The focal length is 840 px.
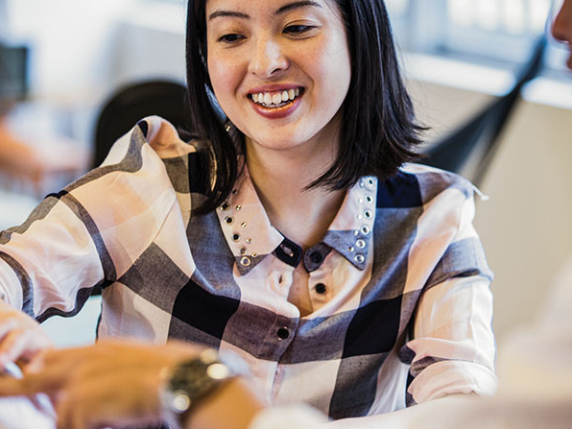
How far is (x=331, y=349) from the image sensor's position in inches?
45.0

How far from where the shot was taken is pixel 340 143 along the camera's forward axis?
119 cm

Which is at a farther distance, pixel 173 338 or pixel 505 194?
pixel 505 194

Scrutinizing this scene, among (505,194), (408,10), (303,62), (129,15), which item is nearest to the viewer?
(303,62)

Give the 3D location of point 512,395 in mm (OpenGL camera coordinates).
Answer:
(161, -128, -598)

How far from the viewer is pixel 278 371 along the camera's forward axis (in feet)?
3.70

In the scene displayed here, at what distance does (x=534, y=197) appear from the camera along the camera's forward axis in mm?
2616

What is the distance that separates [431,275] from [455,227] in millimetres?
78

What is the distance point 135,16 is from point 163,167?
15.2ft

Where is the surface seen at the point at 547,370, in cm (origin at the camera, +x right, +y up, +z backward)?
(18, -11, -58)

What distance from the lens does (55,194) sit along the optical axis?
1.09 m

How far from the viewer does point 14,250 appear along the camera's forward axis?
100 centimetres

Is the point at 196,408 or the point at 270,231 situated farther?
the point at 270,231

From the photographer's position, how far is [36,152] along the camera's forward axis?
4378 mm

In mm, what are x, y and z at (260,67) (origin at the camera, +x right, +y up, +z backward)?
(-32, 183, -1051)

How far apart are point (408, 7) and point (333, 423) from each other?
2727mm

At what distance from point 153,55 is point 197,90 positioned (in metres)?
4.07

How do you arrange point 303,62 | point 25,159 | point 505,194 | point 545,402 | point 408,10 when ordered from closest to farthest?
point 545,402, point 303,62, point 505,194, point 408,10, point 25,159

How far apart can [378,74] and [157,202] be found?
0.35 meters

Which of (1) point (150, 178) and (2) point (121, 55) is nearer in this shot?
(1) point (150, 178)

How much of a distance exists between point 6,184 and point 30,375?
4.13 m

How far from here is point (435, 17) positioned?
339 cm

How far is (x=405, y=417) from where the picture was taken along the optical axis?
99 centimetres
